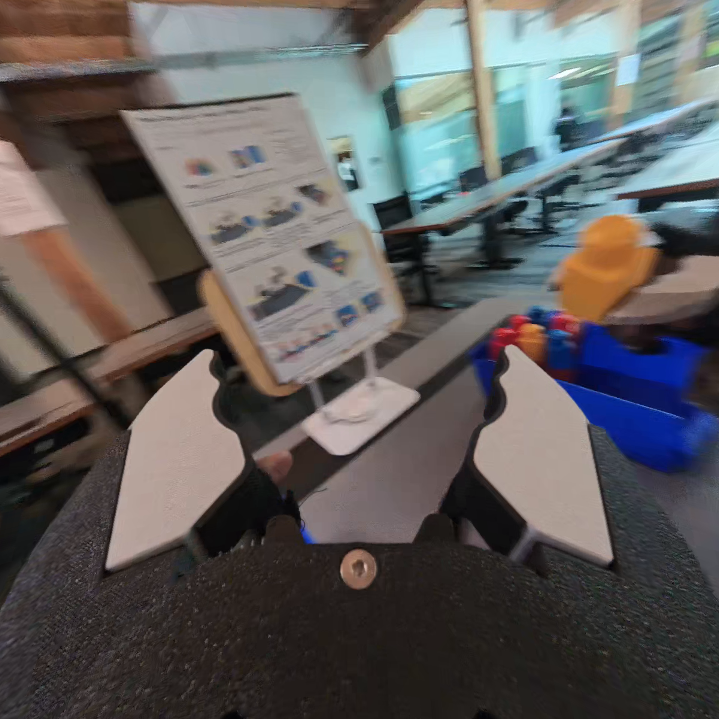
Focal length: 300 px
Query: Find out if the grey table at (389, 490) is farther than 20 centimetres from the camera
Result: Yes
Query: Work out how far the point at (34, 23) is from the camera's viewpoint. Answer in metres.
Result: 3.031 metres
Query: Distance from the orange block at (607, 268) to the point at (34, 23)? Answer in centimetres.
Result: 554.9 centimetres
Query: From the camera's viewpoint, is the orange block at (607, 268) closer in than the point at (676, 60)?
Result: Yes
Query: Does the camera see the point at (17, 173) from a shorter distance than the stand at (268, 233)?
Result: No
